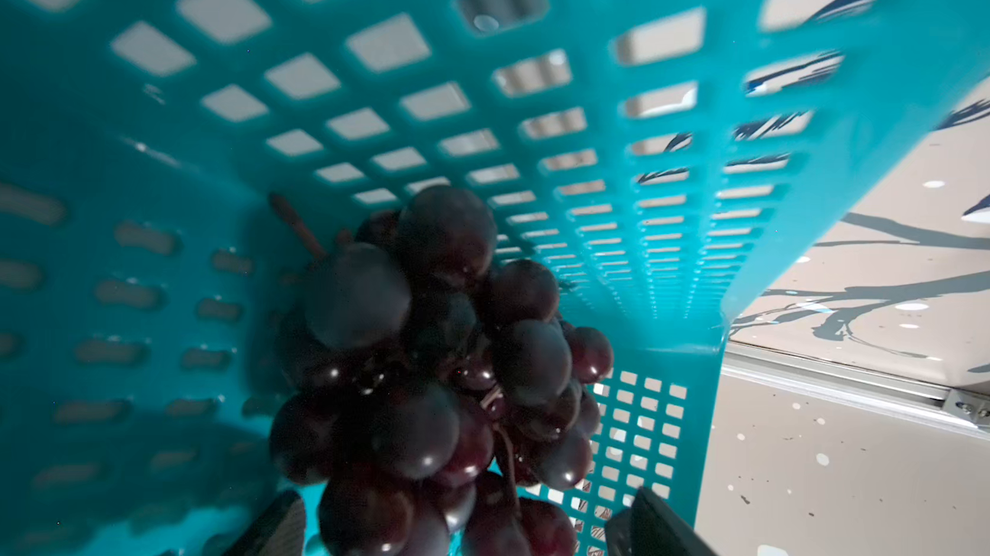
Looking through the gripper camera, what's the vertical distance between the gripper's aim line and the teal perforated basket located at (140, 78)? Round it. Write numbers in words.

Nine centimetres up

I want to know how far the teal perforated basket is from the camera. Round it. Write numbers in words.

Five centimetres

hmm, the teal perforated basket... left of my hand or right?

Left

